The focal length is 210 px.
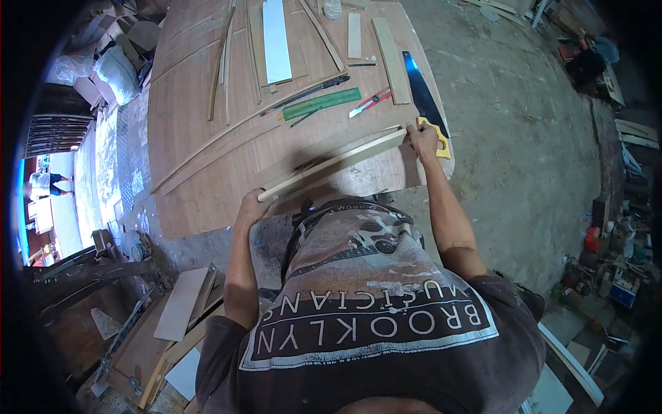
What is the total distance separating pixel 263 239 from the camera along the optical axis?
1482 millimetres

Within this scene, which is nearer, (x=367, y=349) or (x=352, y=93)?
(x=367, y=349)

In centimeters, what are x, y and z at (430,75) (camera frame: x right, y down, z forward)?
(31.1, -49.1, 58.7)

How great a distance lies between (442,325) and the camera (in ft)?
0.569

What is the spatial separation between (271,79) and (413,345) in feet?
2.466

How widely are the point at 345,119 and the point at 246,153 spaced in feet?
1.141

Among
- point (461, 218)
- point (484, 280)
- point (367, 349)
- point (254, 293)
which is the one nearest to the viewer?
point (367, 349)

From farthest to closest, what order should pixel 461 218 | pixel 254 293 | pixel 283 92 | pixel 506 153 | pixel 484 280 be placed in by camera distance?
pixel 506 153
pixel 283 92
pixel 254 293
pixel 461 218
pixel 484 280

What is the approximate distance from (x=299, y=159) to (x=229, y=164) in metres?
0.262

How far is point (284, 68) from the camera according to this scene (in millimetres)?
555

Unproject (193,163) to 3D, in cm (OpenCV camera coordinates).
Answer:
(-57.0, -19.6, 65.1)

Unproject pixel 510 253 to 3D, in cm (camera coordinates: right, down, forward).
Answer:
(164.5, 38.1, 156.9)

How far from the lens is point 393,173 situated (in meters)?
0.655

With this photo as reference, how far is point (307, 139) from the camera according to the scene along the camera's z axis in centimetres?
63.2

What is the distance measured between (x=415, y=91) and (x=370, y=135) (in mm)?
234

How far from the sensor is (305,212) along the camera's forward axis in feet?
1.750

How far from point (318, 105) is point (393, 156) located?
292 millimetres

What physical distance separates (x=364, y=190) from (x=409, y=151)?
0.195 m

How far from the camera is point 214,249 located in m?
1.526

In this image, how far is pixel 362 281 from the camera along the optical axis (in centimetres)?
24.9

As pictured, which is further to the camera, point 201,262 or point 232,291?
point 201,262

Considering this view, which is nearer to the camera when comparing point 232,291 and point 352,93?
point 232,291

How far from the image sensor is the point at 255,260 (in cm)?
159.0
